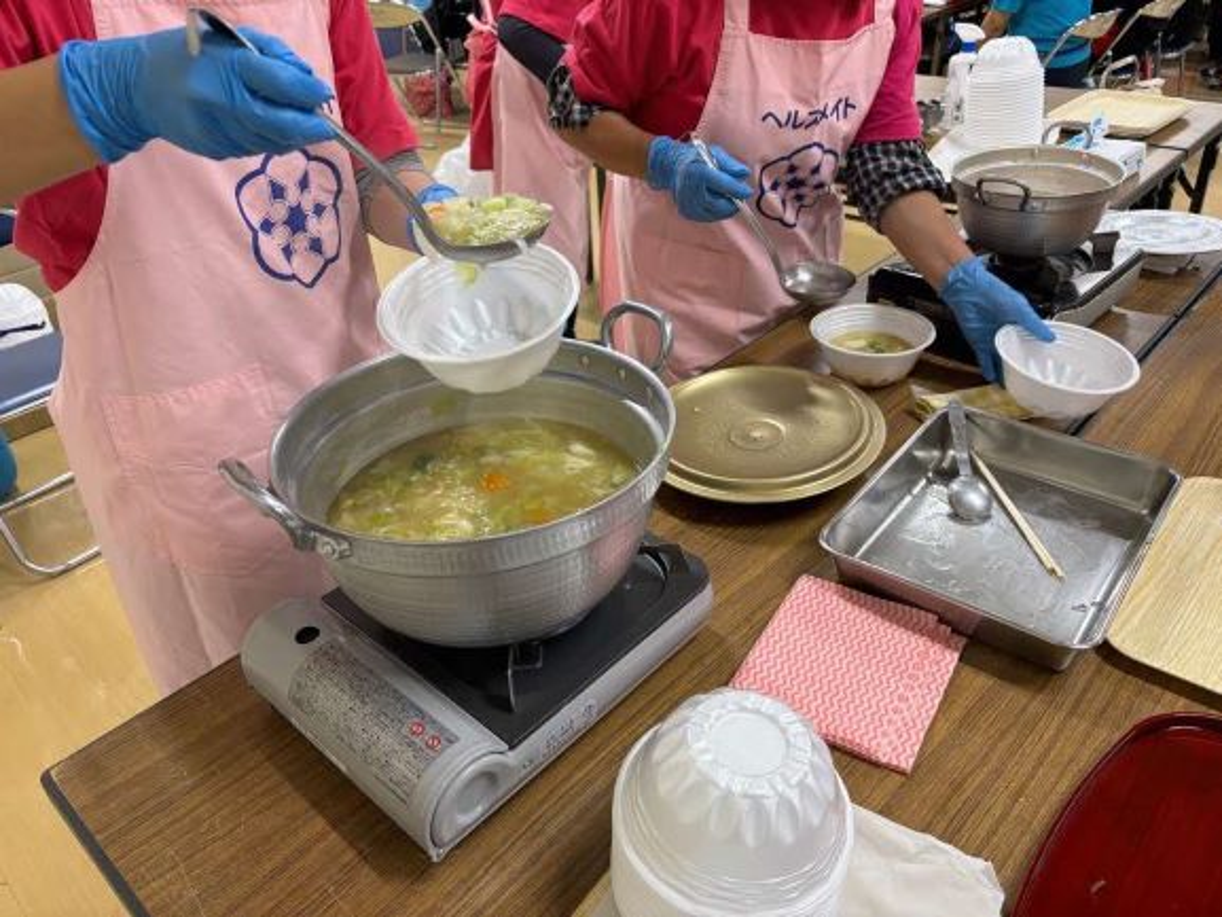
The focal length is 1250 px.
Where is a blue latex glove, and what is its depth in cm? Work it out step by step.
Position in the image: (193, 96)
Edges: (62, 83), (327, 100)
Size in pixels = sqrt((327 - 62)^2 + (100 - 83)^2) = 266 px
Actual size: about 20.9 cm
Depth = focal length * actual size / size in pixels = 1250 * 20.9 / 266 = 98.2 cm
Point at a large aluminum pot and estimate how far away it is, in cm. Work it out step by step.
Position in the image: (475, 566)
Edges: (263, 511), (666, 469)
Size in pixels = sqrt((666 - 263)^2 + (511 - 469)^2) = 405 px
Actual size: about 30.7 cm
Depth = focal length * actual size / size in pixels = 1250 * 30.7 / 405 = 94.8 cm
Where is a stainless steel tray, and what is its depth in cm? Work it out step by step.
Position in the image: (994, 551)
Edges: (820, 534), (1151, 534)
Size in pixels = 1151 - 820 = 331 px
Actual size: about 31.8 cm
Depth = focal length * actual size / size in pixels = 1250 * 31.8 / 331 = 120.1 cm
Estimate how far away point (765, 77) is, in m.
1.564
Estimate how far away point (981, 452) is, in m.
1.309
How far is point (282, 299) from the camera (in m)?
1.251
